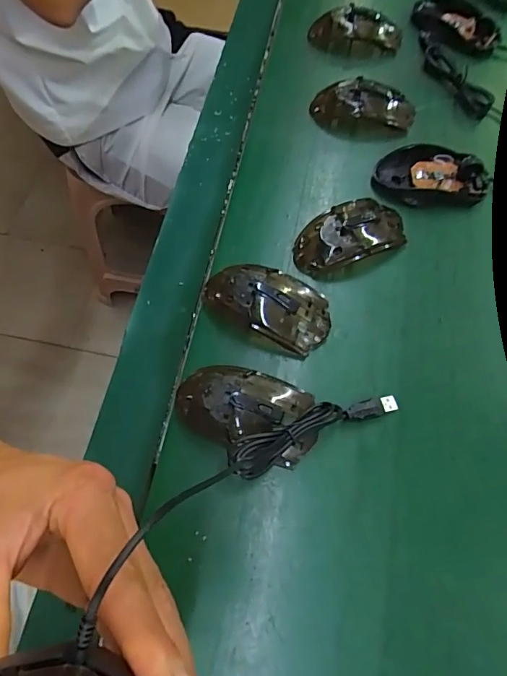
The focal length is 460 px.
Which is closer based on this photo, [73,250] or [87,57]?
[87,57]

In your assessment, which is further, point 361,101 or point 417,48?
point 417,48

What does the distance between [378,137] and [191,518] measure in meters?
0.423

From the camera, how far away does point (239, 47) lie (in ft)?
1.794

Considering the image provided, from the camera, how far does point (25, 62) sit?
676mm

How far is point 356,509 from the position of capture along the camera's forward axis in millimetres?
333

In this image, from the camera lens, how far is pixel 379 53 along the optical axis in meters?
0.558

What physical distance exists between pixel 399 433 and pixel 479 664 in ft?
0.517

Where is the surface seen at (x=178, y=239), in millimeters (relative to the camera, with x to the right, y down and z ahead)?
(-70, -91, 423)

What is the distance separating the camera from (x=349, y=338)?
0.395 meters

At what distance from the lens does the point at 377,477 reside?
34.4cm

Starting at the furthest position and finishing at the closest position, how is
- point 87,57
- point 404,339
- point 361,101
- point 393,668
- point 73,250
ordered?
point 73,250 → point 87,57 → point 361,101 → point 404,339 → point 393,668

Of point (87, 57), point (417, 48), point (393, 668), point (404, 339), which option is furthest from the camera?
point (87, 57)

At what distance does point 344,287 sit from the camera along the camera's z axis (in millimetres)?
418

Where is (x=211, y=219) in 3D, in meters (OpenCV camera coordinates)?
(-0.040, -0.114, 0.436)

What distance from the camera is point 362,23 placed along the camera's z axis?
0.548 meters

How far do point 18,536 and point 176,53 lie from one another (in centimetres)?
88.0

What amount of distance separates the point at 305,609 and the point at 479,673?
12.4 cm

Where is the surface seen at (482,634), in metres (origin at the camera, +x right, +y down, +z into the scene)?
(0.158, 0.204, 0.314)

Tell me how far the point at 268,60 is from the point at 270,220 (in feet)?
0.780

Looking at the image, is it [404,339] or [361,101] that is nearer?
[404,339]

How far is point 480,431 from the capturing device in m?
0.370

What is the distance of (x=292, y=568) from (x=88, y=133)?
2.333ft
